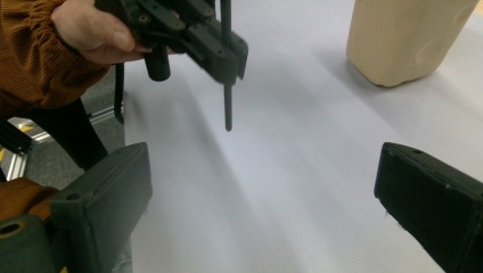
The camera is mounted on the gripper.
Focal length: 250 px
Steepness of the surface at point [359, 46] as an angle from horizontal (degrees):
88
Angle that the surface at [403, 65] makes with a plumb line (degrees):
4
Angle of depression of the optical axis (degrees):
52
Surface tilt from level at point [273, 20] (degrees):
0
